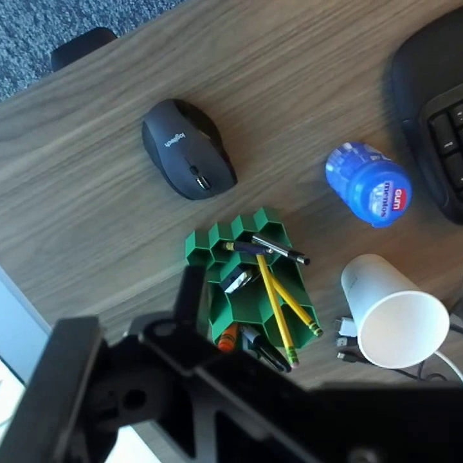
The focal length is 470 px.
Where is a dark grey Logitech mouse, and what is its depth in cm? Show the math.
Position in the image: (189, 149)
Endpoints: (160, 102), (213, 196)
Size in pixels = √((213 - 160)² + (196 - 102)²) = 108 px
Actual size ≈ 10.1 cm
Depth = focal length · actual size / size in pixels = 470 · 10.1 / 108 = 44.0 cm
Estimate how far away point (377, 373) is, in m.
0.61
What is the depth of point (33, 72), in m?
1.09
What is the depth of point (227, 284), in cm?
45.6
